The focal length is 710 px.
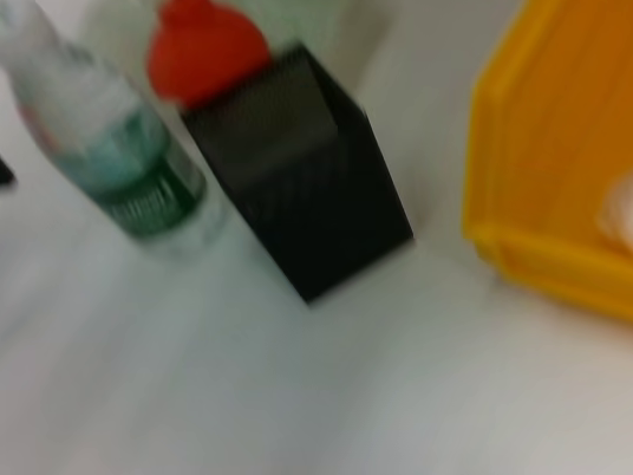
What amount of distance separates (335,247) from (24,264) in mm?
239

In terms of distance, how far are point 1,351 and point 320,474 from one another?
8.93 inches

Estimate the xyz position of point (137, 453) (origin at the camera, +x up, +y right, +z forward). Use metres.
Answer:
(-0.112, -0.093, 0.381)

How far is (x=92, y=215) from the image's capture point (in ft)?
1.622

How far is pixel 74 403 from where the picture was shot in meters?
0.412

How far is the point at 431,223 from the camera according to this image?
39.9cm

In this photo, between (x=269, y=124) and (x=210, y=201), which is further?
(x=210, y=201)

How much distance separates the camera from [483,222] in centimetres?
31.3

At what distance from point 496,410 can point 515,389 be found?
0.014 m

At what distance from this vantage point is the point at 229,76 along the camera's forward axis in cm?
47.8

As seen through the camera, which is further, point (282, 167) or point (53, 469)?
point (53, 469)

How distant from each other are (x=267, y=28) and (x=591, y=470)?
384mm

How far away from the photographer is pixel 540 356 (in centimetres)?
33.7

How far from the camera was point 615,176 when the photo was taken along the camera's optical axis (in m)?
0.375

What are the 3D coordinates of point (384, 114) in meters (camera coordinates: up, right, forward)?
(0.080, 0.044, 0.458)

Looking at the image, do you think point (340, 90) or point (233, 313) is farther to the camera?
point (233, 313)

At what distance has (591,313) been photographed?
0.340 meters
